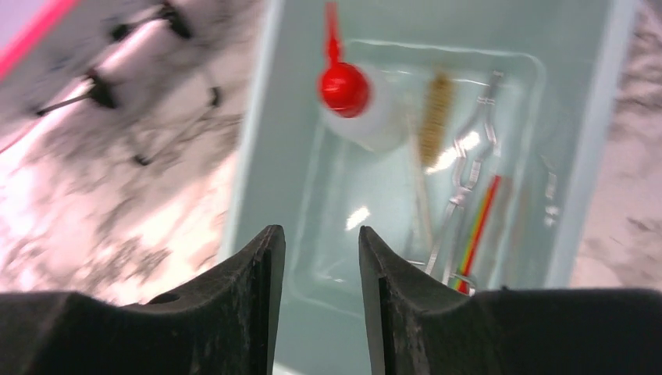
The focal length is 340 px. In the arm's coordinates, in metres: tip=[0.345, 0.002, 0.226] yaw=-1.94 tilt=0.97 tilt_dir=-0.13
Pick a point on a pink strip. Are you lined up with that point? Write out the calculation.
Pink strip: pixel (17, 52)
Going straight down, the gripper lands at: (397, 218)
Error right in the image ~ -0.155 m
Error up in the image ~ 0.092 m
Image right, in the arm's axes = (cos(yaw), sin(yaw)) = (cos(-1.94), sin(-1.94)) = (-0.361, -0.933)
Image up, in the arm's axes = (-sin(yaw), cos(yaw)) = (0.933, -0.361)
Move = error right * image right + error up * image up = -0.155 * (-0.361, -0.933) + 0.092 * (0.933, -0.361) = (0.142, 0.111) m
Goal = tip + move = (0.345, 0.002) + (0.142, 0.111) = (0.487, 0.113) m
Distance to move = sqrt(0.142**2 + 0.111**2) = 0.180 m
Lined up (within 0.02 m)? 0.180 >= 0.02, so no
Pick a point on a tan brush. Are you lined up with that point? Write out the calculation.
Tan brush: pixel (439, 87)
Going straight down, the gripper lands at: (397, 218)
Error right in the image ~ 0.047 m
Error up in the image ~ 0.125 m
Image right, in the arm's axes = (cos(yaw), sin(yaw)) = (cos(-1.94), sin(-1.94)) = (-0.361, -0.933)
Image up, in the arm's axes = (-sin(yaw), cos(yaw)) = (0.933, -0.361)
Move = error right * image right + error up * image up = 0.047 * (-0.361, -0.933) + 0.125 * (0.933, -0.361) = (0.100, -0.089) m
Goal = tip + move = (0.345, 0.002) + (0.100, -0.089) = (0.445, -0.087) m
Distance to move = sqrt(0.100**2 + (-0.089)**2) = 0.134 m
Lined up (within 0.02 m)? 0.134 >= 0.02, so no
